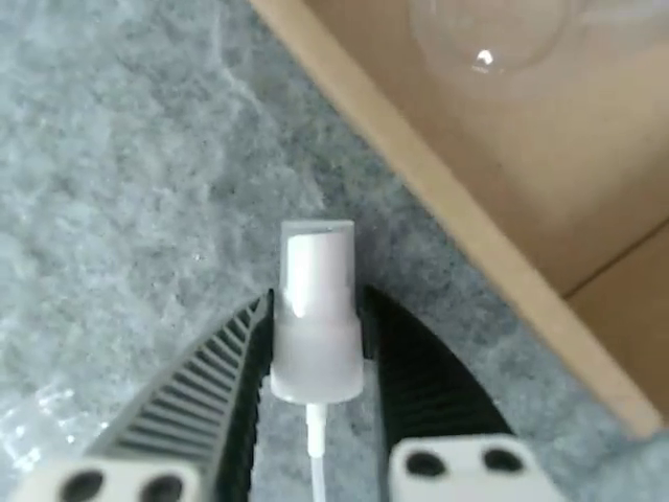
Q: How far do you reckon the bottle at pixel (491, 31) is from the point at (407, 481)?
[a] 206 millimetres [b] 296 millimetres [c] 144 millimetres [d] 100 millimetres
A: d
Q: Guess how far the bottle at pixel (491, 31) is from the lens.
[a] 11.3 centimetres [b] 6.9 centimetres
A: a
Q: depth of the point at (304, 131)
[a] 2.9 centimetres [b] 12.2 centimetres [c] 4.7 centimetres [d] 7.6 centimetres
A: b
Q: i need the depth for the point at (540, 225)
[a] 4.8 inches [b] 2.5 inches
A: a
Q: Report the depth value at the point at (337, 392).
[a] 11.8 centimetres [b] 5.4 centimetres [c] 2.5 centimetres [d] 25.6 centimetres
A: a
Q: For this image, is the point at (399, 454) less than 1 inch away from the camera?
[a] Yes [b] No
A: b
